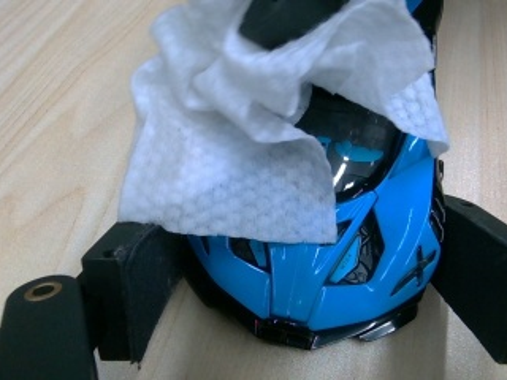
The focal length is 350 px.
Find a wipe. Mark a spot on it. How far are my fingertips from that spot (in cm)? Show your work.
Where the fingertips would meet: at (300, 213), depth ≈ 11.4 cm
Wipe: at (230, 173), depth ≈ 7.3 cm
Forward = object depth - fingertip depth = 7.3 - 11.4 = -4.1 cm
Right of the fingertips ≈ -1.8 cm
Down from the fingertips ≈ -1.1 cm
Distance = √(forward² + right² + down²) = √((-4.1)² + (-1.8)² + (-1.1)²) = 4.6 cm
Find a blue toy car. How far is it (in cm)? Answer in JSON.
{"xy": [314, 295], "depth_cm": 7.4}
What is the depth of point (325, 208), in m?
0.075
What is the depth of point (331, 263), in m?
0.075
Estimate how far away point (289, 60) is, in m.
0.063
